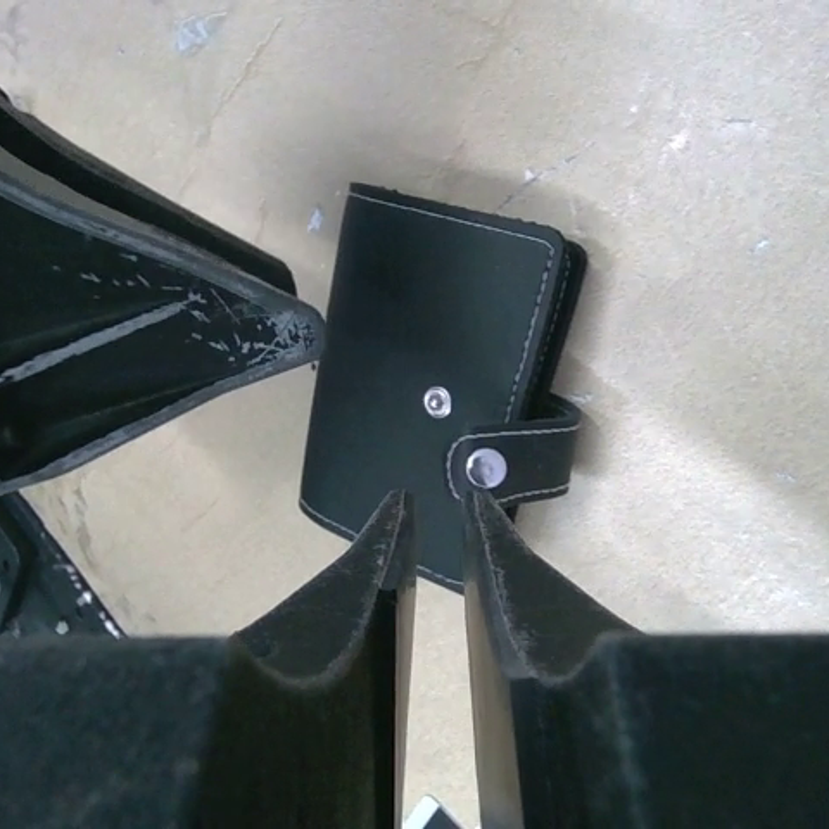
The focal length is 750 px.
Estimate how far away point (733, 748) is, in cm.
3.1
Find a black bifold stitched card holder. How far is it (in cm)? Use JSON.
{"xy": [439, 422], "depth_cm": 21.0}
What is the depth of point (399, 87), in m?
0.220
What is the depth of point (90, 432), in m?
0.164
